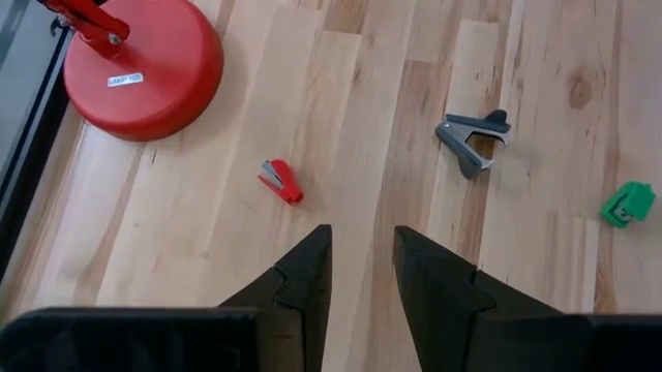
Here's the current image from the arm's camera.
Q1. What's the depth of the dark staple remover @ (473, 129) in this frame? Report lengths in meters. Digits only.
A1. 0.274

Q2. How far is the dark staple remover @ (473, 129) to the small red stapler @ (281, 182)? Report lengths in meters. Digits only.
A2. 0.164

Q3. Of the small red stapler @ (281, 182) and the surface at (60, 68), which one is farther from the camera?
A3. surface at (60, 68)

